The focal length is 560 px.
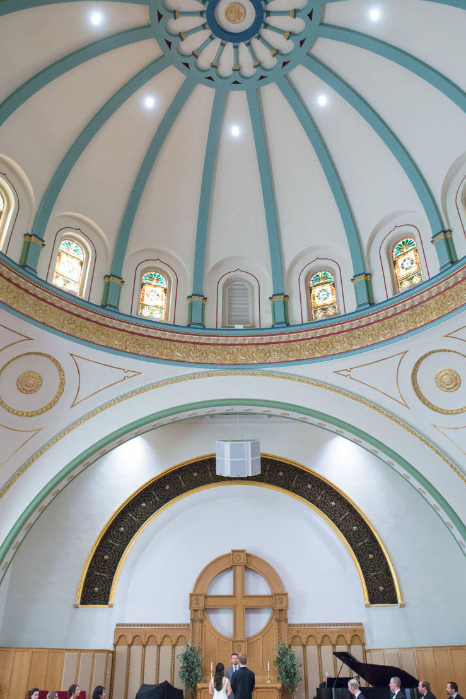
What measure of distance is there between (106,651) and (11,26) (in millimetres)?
12712

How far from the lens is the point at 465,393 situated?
1040cm

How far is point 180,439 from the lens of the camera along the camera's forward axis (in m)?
14.2

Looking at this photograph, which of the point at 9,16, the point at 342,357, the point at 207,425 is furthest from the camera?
the point at 207,425

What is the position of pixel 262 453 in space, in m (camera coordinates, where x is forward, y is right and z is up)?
(14.09, 0.75, -2.60)

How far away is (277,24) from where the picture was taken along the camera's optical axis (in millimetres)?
10918

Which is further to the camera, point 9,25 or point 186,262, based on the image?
point 186,262

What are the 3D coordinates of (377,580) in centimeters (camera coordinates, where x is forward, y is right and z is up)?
(1307, 336, -536)

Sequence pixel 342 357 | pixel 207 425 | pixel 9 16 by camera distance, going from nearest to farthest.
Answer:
pixel 9 16 → pixel 342 357 → pixel 207 425

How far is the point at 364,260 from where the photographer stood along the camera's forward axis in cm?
1227

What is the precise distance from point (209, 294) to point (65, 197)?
3.81m

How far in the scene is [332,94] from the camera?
459 inches

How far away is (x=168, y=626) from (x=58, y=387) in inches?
248

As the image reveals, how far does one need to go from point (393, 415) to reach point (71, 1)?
9695 millimetres

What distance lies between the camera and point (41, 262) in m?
11.3

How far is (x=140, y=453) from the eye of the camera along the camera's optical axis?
13982mm

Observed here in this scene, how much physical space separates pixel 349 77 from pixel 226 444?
319 inches

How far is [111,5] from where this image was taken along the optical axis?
33.6 ft

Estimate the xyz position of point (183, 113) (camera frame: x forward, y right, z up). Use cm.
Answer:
(1219, -108, 519)

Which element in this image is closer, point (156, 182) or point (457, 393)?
point (457, 393)

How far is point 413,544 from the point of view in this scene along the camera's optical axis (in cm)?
1316

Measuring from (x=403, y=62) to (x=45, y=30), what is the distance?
664cm

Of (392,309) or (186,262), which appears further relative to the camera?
(186,262)
